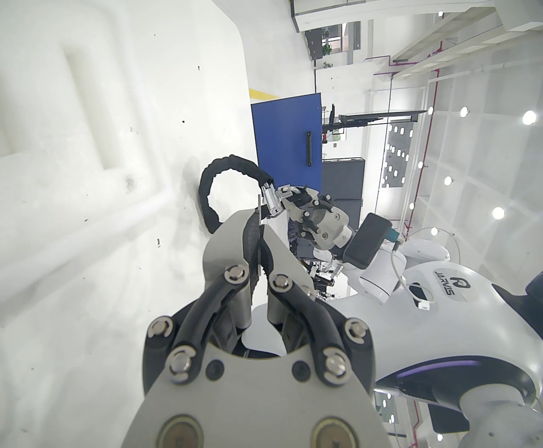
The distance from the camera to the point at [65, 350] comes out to 17cm.
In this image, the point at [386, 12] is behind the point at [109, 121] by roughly 357cm.
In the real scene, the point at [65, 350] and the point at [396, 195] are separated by 792cm, point to point.
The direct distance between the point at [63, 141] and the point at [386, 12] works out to 629cm.
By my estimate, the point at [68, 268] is 17cm from the camera.
